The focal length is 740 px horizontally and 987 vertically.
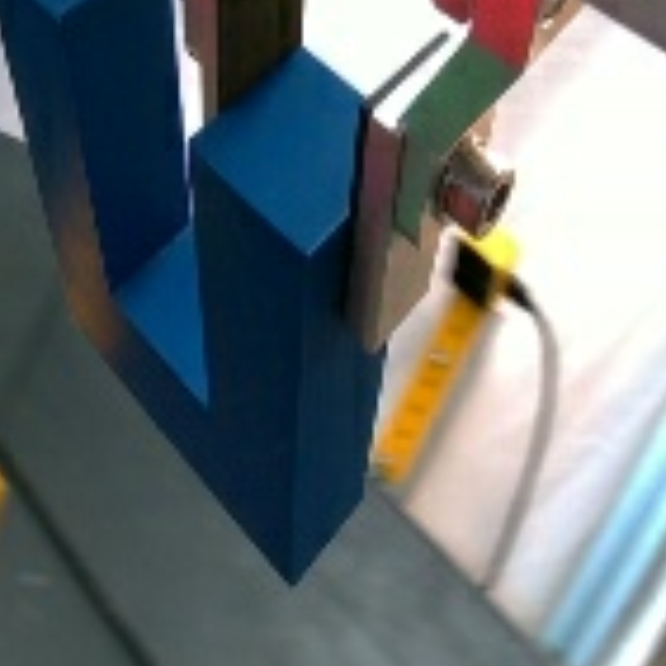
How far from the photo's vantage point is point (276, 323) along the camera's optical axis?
0.457 feet

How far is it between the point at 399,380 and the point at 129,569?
260mm

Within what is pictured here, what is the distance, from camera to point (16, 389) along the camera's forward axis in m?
0.609

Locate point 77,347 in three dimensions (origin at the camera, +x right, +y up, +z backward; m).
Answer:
(-0.224, -0.009, -0.631)

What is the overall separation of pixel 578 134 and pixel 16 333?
488mm

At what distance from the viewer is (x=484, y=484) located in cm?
64.0

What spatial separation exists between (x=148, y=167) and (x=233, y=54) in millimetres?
64

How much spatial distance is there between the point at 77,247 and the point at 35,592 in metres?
0.361

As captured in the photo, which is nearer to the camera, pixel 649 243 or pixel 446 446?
pixel 649 243

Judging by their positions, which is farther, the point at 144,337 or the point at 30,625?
the point at 30,625

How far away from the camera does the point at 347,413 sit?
0.168m

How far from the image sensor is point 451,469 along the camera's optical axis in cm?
65.0

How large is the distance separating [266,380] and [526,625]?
520 mm

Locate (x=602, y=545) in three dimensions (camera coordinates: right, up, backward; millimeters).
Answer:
(200, -120, -566)

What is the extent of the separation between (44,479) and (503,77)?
0.541m

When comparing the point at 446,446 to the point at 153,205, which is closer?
the point at 153,205

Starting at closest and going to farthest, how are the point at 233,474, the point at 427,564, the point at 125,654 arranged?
the point at 233,474
the point at 125,654
the point at 427,564

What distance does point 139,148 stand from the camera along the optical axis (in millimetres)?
185

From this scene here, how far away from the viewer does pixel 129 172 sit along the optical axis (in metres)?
0.186

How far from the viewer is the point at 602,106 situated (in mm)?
626

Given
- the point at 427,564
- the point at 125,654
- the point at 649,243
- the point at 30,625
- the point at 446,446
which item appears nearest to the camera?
the point at 30,625

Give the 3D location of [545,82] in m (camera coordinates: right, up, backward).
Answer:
(0.177, 0.157, -0.648)

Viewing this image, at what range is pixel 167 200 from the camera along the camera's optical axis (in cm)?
20.1
